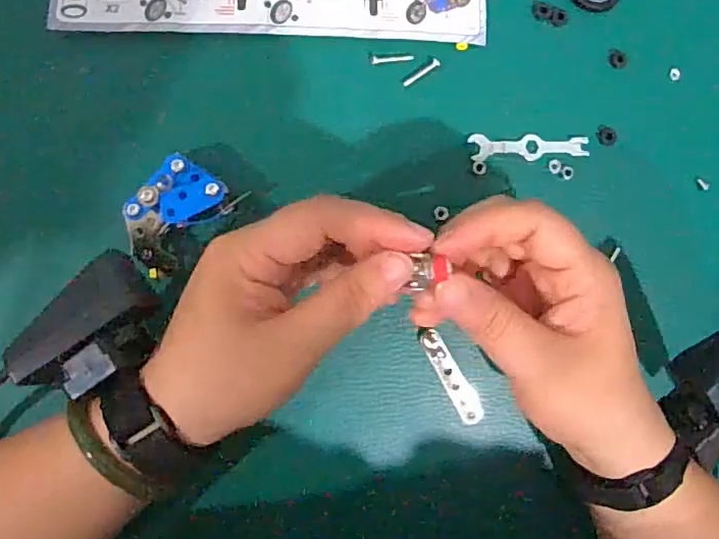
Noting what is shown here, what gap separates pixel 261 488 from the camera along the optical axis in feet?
1.16

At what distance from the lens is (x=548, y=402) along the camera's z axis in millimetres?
243

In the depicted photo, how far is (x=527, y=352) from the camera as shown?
0.775 ft

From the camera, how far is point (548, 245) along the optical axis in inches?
9.45

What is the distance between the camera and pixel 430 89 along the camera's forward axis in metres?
0.31

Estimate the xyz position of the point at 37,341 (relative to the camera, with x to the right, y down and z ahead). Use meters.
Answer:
(-0.131, 0.035, 0.237)

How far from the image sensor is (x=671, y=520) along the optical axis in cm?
27.4

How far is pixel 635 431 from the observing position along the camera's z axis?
25.3 centimetres

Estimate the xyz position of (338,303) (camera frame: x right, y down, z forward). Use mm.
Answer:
(-8, 13, 234)

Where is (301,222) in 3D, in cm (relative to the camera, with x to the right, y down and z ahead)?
(-2.1, -1.7, 22.8)

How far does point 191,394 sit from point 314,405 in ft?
0.36

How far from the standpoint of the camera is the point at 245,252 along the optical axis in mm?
226

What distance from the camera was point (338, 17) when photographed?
29.7 centimetres
